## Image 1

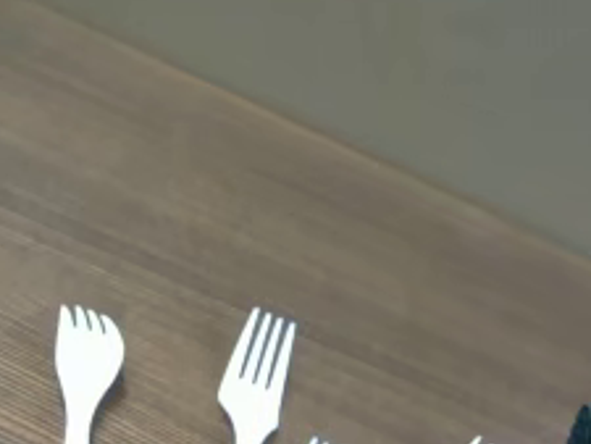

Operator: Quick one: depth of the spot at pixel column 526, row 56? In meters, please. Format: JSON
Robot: {"value_m": 0.603}
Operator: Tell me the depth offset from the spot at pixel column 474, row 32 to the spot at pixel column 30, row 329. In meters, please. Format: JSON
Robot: {"value_m": -0.248}
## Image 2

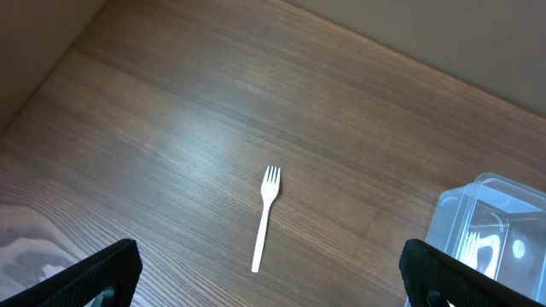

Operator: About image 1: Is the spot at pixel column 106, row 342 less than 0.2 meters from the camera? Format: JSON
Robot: {"value": false}
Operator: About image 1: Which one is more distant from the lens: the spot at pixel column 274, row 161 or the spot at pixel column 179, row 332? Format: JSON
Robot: {"value": "spot at pixel column 274, row 161"}
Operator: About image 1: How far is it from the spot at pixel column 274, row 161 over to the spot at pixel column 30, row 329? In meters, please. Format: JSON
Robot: {"value_m": 0.262}
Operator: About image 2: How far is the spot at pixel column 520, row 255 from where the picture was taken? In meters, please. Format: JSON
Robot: {"value_m": 0.426}
